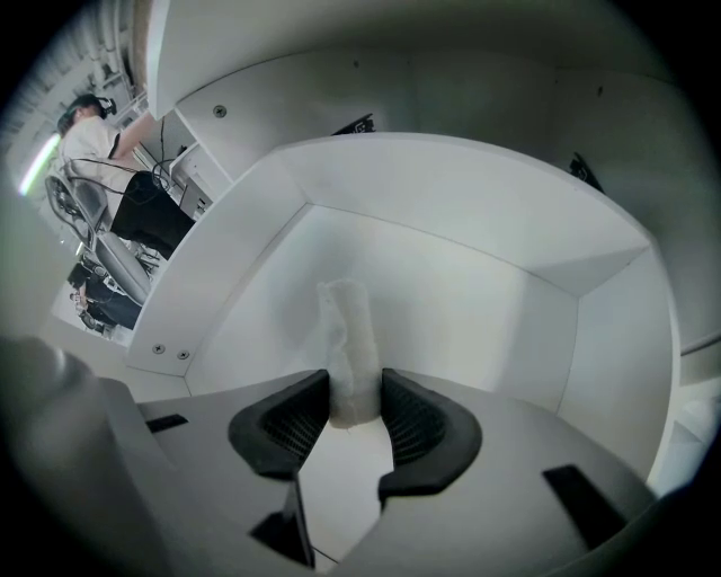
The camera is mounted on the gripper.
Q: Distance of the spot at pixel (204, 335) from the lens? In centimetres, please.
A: 14.5 cm.
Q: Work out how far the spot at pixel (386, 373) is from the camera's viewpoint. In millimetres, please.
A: 92 mm.
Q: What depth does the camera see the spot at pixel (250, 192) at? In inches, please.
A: 5.4 in.
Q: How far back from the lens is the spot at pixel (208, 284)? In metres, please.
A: 0.136 m.
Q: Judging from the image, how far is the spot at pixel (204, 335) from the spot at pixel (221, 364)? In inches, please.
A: 1.8 in.
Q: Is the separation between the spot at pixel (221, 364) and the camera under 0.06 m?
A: No.
